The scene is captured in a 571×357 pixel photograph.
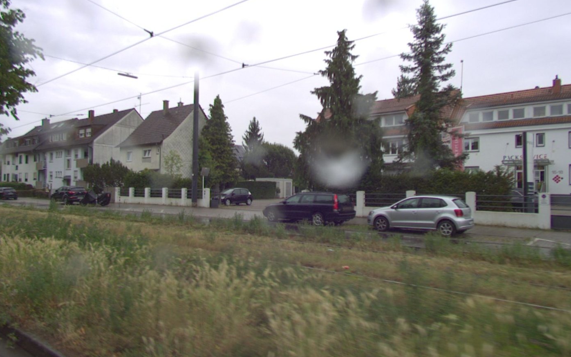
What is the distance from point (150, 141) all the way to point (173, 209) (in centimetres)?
1474

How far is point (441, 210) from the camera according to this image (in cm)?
1496

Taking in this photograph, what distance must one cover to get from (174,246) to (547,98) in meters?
42.2

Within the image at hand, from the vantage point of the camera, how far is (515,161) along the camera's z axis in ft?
131

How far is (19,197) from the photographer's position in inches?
2050

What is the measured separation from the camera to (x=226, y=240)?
1267 centimetres

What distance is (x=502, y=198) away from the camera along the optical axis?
18.6m

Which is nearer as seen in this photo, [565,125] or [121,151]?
[565,125]

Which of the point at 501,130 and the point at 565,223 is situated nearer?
the point at 565,223

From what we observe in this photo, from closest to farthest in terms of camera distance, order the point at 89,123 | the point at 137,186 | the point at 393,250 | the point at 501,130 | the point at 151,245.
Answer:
the point at 393,250 → the point at 151,245 → the point at 137,186 → the point at 501,130 → the point at 89,123

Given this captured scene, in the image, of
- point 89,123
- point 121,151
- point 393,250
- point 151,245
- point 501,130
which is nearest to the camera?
point 393,250

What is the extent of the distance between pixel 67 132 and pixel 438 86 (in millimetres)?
60003

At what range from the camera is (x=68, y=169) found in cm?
5611

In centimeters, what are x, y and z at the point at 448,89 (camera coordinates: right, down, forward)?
(828, -439, 2114)

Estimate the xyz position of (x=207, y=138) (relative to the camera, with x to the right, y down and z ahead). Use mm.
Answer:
(-8618, -4232, 44350)

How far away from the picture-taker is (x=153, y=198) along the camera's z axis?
3473 cm

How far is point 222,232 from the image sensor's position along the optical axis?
14706 millimetres

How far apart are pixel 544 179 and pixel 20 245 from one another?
4318 centimetres

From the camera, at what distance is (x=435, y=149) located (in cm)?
2229

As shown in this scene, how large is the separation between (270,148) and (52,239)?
212 feet

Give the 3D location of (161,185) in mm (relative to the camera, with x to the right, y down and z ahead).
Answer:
(-10648, 574, 34527)

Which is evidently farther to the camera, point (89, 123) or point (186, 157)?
point (89, 123)

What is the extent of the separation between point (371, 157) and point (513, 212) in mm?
7399
